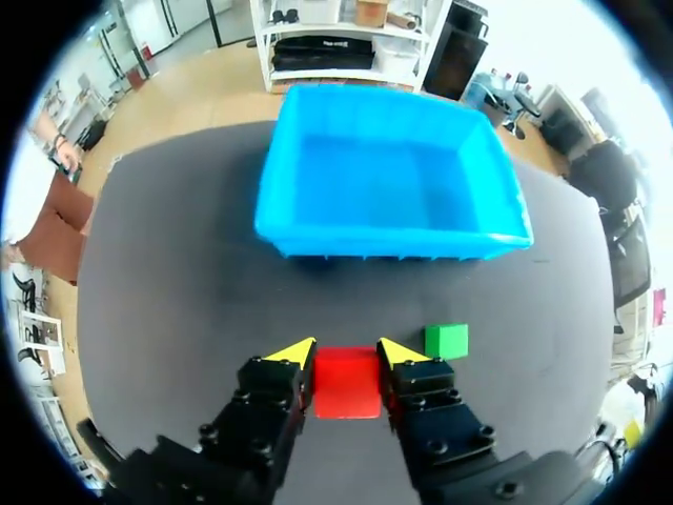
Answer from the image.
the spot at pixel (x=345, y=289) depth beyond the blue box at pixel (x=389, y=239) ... 6.0 centimeters.
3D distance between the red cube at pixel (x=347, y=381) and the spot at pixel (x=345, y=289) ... 10.9 centimeters.
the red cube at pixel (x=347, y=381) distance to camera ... 9.1 centimeters.
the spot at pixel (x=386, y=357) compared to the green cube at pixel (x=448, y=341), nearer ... The spot at pixel (x=386, y=357).
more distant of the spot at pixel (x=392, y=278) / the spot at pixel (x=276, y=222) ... The spot at pixel (x=392, y=278).
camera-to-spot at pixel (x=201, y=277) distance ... 18.9 centimeters.
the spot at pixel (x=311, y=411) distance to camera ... 16.4 centimeters.
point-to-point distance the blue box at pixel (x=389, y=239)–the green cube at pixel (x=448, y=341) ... 10.2 centimeters.
